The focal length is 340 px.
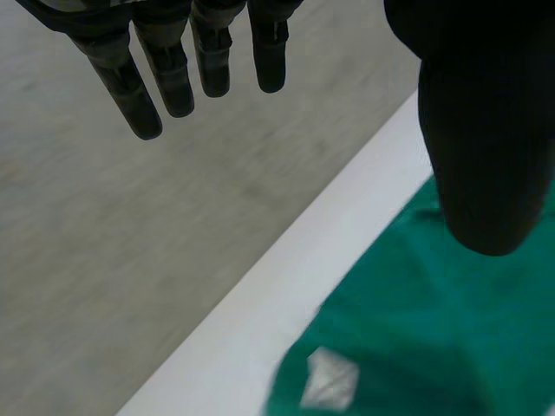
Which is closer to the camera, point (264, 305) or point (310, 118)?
point (264, 305)

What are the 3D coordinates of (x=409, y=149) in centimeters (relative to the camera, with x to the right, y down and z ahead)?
(21.7, -10.2, 56.1)

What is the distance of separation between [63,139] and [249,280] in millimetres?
398

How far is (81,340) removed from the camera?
0.56 m

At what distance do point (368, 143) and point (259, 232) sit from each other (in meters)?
0.33

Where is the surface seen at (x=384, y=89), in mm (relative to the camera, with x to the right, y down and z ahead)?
(256, -293, 818)

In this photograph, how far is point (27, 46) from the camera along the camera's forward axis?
553 millimetres

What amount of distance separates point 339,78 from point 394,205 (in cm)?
44.2

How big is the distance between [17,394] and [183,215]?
379 millimetres

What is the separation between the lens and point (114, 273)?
587 mm

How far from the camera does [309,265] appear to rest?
1.599 feet

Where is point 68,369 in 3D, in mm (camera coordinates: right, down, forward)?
(-346, 263, 557)

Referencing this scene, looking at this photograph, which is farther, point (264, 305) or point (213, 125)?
point (213, 125)

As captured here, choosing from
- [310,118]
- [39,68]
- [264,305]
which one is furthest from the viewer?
[310,118]

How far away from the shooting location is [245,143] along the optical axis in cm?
68.4

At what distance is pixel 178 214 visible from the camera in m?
0.63

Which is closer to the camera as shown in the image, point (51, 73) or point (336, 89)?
point (51, 73)

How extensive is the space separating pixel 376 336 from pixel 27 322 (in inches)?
21.70

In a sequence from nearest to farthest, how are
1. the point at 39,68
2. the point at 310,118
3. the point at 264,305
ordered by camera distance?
the point at 264,305, the point at 39,68, the point at 310,118

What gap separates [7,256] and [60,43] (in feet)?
1.18

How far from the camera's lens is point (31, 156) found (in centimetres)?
54.9

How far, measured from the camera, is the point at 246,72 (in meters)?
0.69

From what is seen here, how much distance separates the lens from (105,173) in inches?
23.14
